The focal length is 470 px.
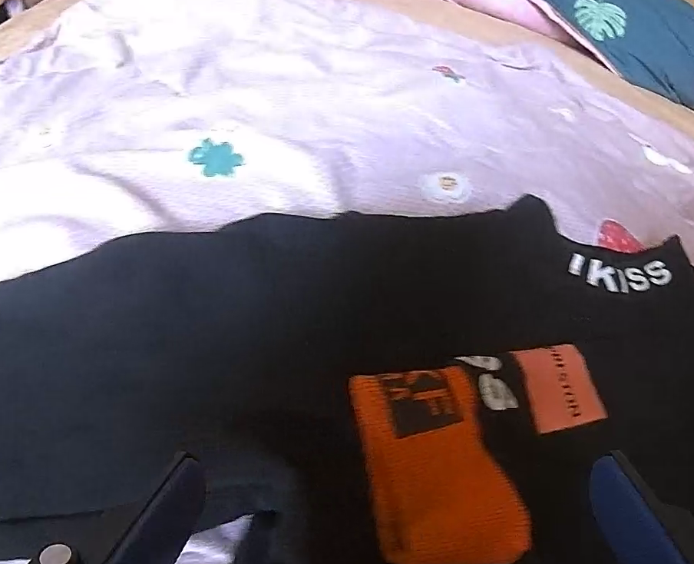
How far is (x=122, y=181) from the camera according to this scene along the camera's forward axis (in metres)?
0.257

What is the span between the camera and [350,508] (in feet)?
0.502

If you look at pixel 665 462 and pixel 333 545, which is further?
pixel 665 462

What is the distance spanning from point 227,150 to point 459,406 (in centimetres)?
21.4

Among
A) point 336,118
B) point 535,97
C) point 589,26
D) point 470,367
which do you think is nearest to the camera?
point 470,367

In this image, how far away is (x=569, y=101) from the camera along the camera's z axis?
0.514 m

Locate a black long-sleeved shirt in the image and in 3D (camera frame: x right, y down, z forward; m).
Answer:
(212, 363), at (-0.055, 0.032, 0.184)

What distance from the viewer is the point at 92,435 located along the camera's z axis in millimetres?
155

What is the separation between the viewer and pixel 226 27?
0.455 m

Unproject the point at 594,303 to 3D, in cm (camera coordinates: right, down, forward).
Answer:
(15.0, 1.1, 25.9)

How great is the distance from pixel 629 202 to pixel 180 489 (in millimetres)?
432

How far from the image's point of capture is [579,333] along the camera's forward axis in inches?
9.31

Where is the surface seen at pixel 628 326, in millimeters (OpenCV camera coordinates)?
(170, 24, 250)

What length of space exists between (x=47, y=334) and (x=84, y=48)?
0.392m

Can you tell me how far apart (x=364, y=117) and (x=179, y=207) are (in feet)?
0.588

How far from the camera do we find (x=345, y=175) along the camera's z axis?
0.308 meters

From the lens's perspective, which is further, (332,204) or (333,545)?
(332,204)

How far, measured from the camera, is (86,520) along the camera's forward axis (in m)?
0.135
